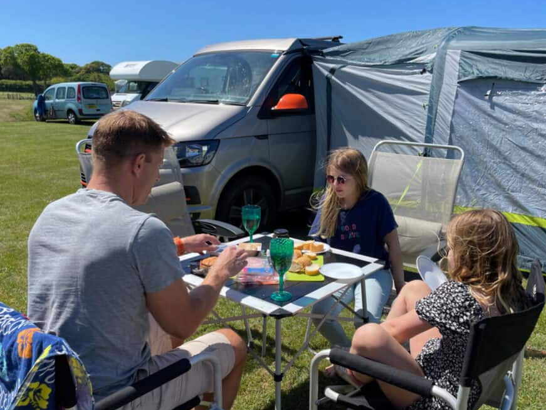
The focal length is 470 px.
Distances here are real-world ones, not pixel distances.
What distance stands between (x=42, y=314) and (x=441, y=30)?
459 cm

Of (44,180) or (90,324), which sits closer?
(90,324)

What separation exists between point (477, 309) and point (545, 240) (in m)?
3.16

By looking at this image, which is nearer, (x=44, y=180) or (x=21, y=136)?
(x=44, y=180)

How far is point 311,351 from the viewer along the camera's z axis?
9.51 ft

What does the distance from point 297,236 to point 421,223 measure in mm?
1749

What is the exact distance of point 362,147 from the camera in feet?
16.9

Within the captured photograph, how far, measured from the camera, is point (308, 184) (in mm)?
5453

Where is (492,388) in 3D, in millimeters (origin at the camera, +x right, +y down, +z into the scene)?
(751, 627, 1590)

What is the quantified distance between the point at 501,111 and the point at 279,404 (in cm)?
348

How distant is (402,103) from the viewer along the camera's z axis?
4.82 meters

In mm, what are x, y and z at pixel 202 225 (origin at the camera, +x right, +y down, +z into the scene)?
(-483, 143, 3282)

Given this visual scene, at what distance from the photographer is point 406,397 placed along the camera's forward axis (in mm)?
1643

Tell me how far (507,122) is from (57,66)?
202 ft

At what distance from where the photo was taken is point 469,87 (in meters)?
4.39

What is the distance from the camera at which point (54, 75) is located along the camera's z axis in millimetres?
56975

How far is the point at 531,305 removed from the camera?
1.64 metres

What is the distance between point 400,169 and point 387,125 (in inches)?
48.5

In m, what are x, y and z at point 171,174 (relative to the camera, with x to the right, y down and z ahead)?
(-0.74, -0.22, 3.46)

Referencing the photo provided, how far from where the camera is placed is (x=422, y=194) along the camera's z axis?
3.81 meters

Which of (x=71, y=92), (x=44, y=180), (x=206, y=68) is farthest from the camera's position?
(x=71, y=92)

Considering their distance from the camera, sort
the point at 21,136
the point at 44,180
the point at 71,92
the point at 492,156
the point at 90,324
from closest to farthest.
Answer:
1. the point at 90,324
2. the point at 492,156
3. the point at 44,180
4. the point at 21,136
5. the point at 71,92

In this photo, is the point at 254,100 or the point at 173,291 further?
the point at 254,100
